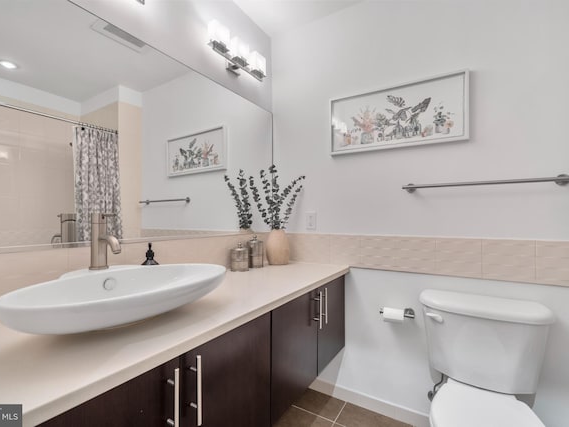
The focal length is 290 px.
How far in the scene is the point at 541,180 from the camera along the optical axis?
1257 mm

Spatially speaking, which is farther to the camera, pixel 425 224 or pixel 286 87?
pixel 286 87

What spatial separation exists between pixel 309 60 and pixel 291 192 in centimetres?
86

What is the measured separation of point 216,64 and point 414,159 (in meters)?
1.21

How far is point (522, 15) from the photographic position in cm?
136

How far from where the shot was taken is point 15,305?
0.57m

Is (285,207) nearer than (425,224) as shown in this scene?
No

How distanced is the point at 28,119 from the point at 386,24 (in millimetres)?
1747

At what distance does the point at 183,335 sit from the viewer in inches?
28.4

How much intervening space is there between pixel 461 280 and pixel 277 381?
1.00 m

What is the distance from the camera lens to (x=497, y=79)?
1.39 meters

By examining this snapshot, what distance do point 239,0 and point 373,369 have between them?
2269 millimetres

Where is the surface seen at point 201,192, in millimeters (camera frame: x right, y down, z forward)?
(-461, -116, 1599)

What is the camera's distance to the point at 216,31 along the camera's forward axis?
1561mm

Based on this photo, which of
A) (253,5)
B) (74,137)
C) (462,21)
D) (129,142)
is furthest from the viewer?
(253,5)

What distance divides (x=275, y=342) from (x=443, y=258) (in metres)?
0.95

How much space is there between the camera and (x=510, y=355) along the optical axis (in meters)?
1.19

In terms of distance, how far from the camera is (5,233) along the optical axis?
847 millimetres

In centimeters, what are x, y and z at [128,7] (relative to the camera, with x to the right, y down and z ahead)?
(-65, -86, 119)

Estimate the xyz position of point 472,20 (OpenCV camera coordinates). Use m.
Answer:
(0.91, -0.93, 1.45)

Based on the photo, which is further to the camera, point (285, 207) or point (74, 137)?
point (285, 207)

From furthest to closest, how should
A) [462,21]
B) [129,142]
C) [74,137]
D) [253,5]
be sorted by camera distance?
[253,5] → [462,21] → [129,142] → [74,137]

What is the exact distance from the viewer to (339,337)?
1673 mm
